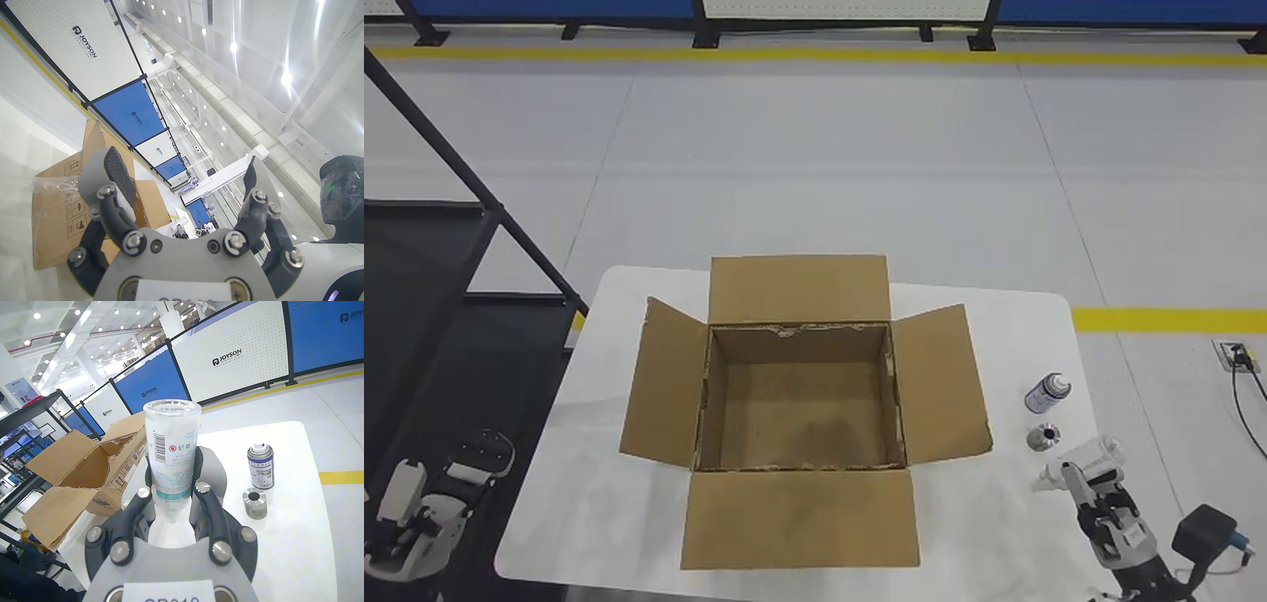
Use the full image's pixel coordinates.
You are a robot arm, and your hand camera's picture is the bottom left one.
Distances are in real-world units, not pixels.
Operator: How far is it from the point at (109, 405) over to the point at (132, 525)? A rough figure will do.
Robot: approx 3736 millimeters
Operator: Tell me how far into the scene the point at (271, 469) sits, measured from the camera. A rough figure will do.
Robot: Depth: 262 millimeters.
Operator: Depth to the point at (157, 366), please. A rough figure will do.
Robot: 2374 millimeters or so.
Operator: Find the real distance, not the image one, between the point at (313, 319) and the point at (273, 600). A rough figure will do.
Robot: They're about 2580 millimeters apart.
Operator: Using depth, how far is the point at (53, 544) from the point at (157, 366)? A rough figure will do.
Robot: About 2717 millimeters, straight-line.
Operator: Please tell me the depth of the point at (313, 319) as seen from the camera. A rough figure will do.
Robot: 1361 millimeters or so.
